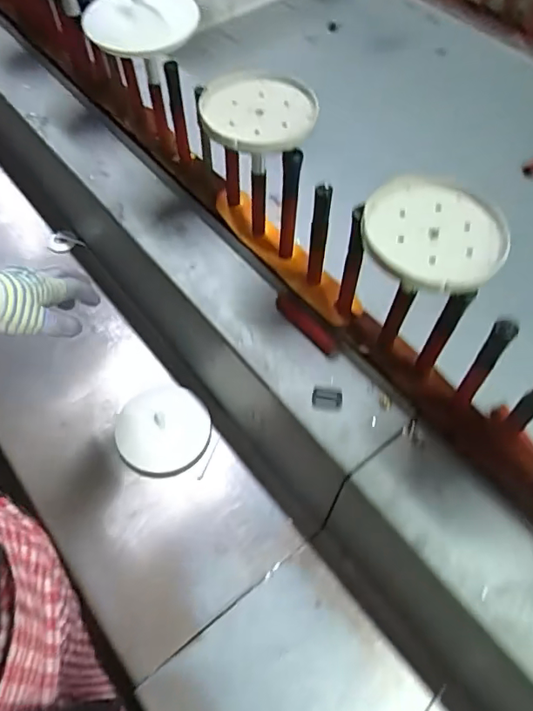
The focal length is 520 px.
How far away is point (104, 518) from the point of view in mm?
649

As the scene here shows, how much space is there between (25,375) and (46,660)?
449mm

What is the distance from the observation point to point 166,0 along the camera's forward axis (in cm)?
56.1

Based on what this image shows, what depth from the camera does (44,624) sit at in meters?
0.46

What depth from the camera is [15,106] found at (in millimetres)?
808

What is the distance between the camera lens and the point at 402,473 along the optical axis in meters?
0.50

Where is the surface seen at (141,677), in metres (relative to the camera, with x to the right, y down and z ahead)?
(-0.134, 0.346, 0.556)

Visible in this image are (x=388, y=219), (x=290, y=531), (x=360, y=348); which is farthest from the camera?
(x=290, y=531)

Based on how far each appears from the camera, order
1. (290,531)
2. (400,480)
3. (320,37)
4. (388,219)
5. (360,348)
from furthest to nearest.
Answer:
(320,37), (290,531), (360,348), (400,480), (388,219)

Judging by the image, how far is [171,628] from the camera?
1.920ft

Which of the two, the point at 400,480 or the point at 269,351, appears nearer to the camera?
the point at 400,480

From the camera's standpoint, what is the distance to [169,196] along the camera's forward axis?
0.69 metres

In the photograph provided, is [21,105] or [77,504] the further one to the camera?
[21,105]

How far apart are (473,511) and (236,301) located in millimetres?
332

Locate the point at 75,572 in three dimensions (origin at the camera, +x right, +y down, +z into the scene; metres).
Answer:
(-0.229, 0.260, 0.620)

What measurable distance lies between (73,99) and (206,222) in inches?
14.06

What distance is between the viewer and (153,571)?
618 mm

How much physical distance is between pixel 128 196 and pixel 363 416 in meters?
0.43

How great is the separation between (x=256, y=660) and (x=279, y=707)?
4.9cm

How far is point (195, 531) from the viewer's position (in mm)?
643

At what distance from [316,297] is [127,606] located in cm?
41.7

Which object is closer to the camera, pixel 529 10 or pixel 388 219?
pixel 388 219

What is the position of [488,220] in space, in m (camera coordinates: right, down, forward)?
(0.173, -0.106, 0.405)
